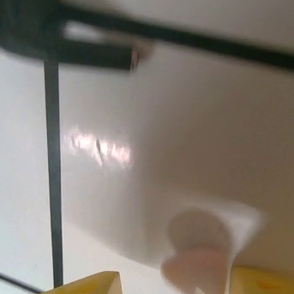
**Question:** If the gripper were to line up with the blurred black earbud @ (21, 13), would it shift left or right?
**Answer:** left

